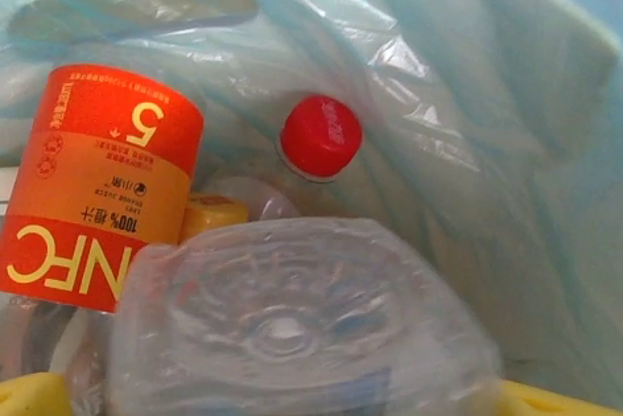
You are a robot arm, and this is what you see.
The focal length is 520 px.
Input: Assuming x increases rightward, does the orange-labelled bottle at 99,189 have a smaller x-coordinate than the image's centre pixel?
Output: yes
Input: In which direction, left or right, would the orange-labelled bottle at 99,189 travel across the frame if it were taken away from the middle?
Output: left
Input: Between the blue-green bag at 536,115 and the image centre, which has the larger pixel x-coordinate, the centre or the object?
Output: the object
